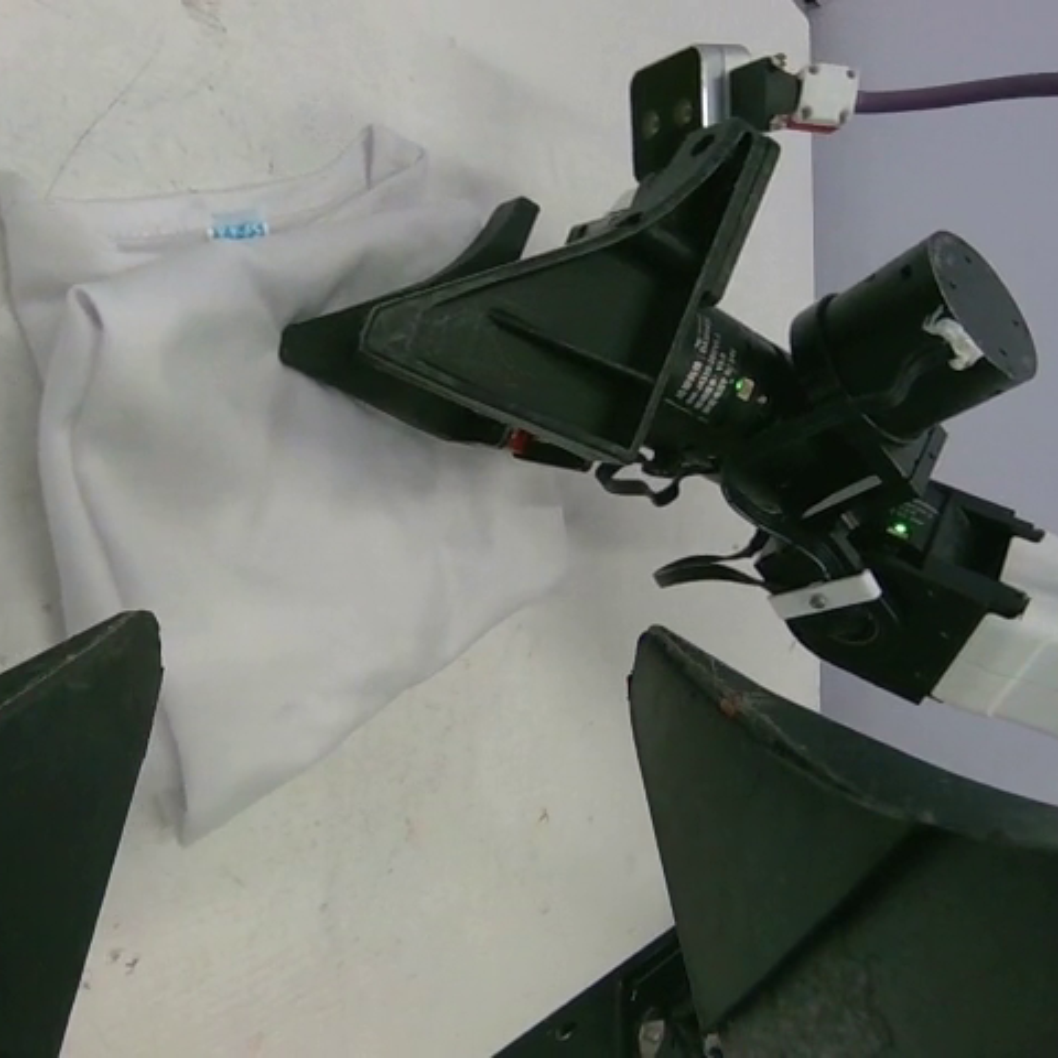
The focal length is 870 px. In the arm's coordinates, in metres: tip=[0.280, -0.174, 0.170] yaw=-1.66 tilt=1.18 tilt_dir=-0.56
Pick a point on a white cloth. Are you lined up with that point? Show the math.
White cloth: at (320, 552)
Spot straight below the gripper: (16, 623)
Error right in the image: about 0.097 m
Error up in the image: about 0.026 m
Image right, in the arm's axes = (cos(yaw), sin(yaw)) = (cos(-1.66), sin(-1.66)) = (-0.089, -0.996)
Image up, in the arm's axes = (-sin(yaw), cos(yaw)) = (0.996, -0.089)
Move = error right * image right + error up * image up = 0.097 * (-0.089, -0.996) + 0.026 * (0.996, -0.089) = (0.017, -0.099) m
Target = tip + move = (0.280, -0.174) + (0.017, -0.099) = (0.297, -0.273) m
Distance to move = sqrt(0.017^2 + (-0.099)^2) = 0.100 m
Lined up (within 0.02 m)? 0.100 >= 0.02, so no
